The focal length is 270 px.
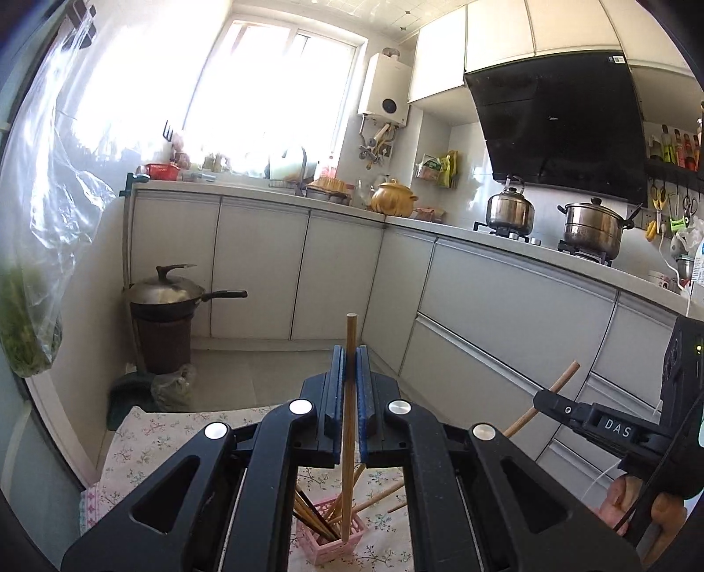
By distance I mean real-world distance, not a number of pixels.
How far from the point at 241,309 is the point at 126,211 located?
0.720m

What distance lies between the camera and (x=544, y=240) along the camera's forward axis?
1.117 metres

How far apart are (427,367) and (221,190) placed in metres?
1.125

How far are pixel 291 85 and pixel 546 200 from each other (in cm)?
179.3

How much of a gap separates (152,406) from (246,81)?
195.4cm

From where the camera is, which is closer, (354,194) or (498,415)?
(498,415)

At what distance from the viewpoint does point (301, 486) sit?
39.6 cm

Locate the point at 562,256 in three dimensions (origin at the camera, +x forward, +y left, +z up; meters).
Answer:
(0.565, -0.561, 0.085)

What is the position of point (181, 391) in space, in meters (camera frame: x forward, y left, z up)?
(0.690, 0.539, -0.325)

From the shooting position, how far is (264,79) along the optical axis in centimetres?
141.3

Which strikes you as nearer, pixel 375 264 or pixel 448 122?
pixel 375 264

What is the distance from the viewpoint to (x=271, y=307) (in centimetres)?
125.5

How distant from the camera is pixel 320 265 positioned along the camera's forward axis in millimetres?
1296

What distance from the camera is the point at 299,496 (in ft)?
0.901

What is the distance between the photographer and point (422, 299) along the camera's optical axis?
110.9 cm

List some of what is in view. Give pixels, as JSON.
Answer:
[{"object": "tabletop", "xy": [132, 444]}, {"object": "pink holder", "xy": [334, 545]}, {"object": "wooden chopstick", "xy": [350, 395]}]

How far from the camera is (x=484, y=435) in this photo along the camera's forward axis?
0.062 m

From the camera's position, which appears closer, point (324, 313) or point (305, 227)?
point (305, 227)
